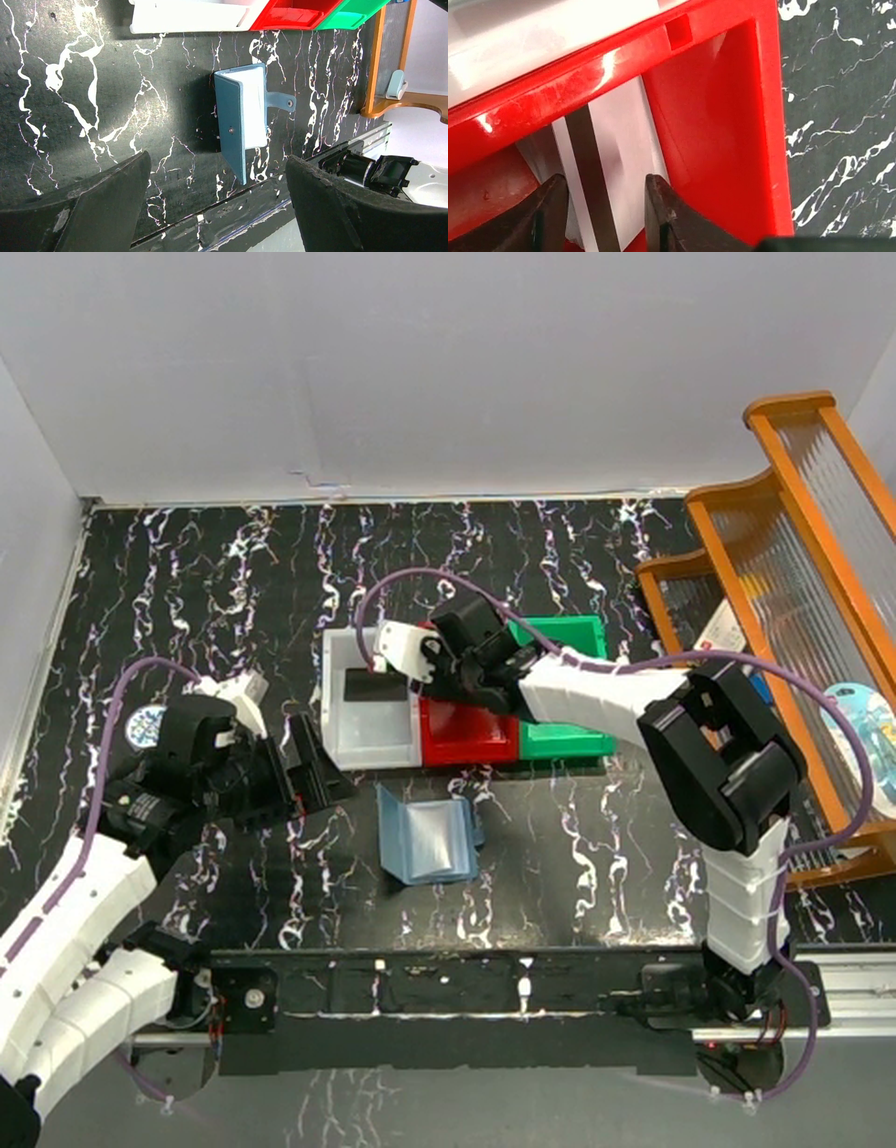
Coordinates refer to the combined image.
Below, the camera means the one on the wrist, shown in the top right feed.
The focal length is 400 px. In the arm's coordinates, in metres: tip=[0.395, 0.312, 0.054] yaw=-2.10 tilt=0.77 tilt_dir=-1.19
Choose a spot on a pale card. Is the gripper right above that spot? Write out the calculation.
Pale card: at (606, 178)
Going straight down, the gripper lands at: (586, 170)
Gap right in the image ~ 0.010 m
Gap up in the image ~ -0.007 m
Image right, in the arm's axes = (cos(yaw), sin(yaw)) = (cos(-2.10), sin(-2.10)) = (-0.505, -0.863)
Image up, in the arm's axes = (-sin(yaw), cos(yaw)) = (0.863, -0.505)
Move = gap right * image right + gap up * image up = 0.010 * (-0.505, -0.863) + (-0.007) * (0.863, -0.505) = (-0.011, -0.005) m
Target = tip + move = (0.395, 0.312) + (-0.011, -0.005) = (0.384, 0.307) m
Distance to move = sqrt((-0.011)**2 + (-0.005)**2) = 0.012 m
Lined up (within 0.02 m)? 0.012 < 0.02, so yes
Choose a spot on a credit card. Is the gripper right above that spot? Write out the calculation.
Credit card: at (625, 153)
Going straight down, the gripper lands at: (586, 170)
Gap right in the image ~ 0.021 m
Gap up in the image ~ 0.001 m
Image right, in the arm's axes = (cos(yaw), sin(yaw)) = (cos(-2.10), sin(-2.10)) = (-0.505, -0.863)
Image up, in the arm's axes = (-sin(yaw), cos(yaw)) = (0.863, -0.505)
Move = gap right * image right + gap up * image up = 0.021 * (-0.505, -0.863) + 0.001 * (0.863, -0.505) = (-0.010, -0.019) m
Target = tip + move = (0.395, 0.312) + (-0.010, -0.019) = (0.385, 0.293) m
Distance to move = sqrt((-0.010)**2 + (-0.019)**2) = 0.021 m
Lined up (within 0.02 m)? 0.021 >= 0.02, so no
